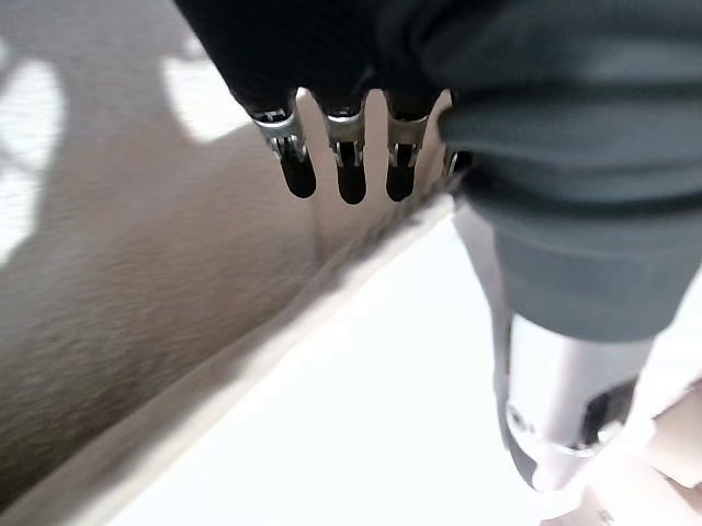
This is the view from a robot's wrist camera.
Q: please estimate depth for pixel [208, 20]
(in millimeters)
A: 69 millimeters
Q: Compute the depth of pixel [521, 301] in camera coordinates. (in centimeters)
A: 10.2 centimeters
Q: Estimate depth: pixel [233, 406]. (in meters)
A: 0.120 meters
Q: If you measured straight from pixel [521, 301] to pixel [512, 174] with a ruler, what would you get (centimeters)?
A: 4.2 centimeters
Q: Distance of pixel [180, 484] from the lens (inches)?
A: 4.8 inches
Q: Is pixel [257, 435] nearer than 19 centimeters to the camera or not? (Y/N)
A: Y
